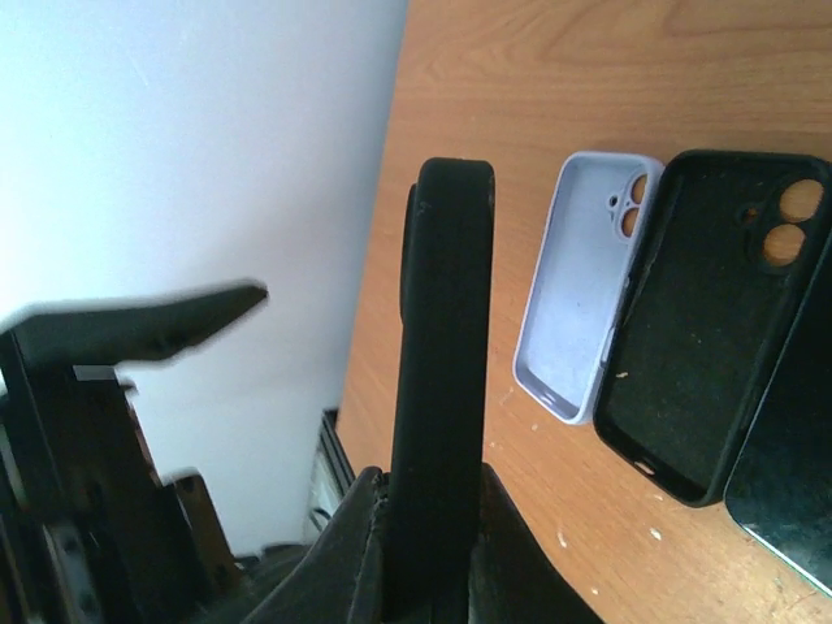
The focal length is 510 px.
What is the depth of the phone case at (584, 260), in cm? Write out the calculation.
Real size: about 15.3 cm
Edge pixels: (544, 405), (615, 154)
Size in the image = sqrt((615 - 544)^2 + (405 - 154)^2) = 261 px
Depth = focal length * real size / size in the image = 510 * 15.3 / 261 = 29.9 cm
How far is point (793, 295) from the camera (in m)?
0.19
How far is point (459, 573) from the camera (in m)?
0.06
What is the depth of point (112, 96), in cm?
59.2
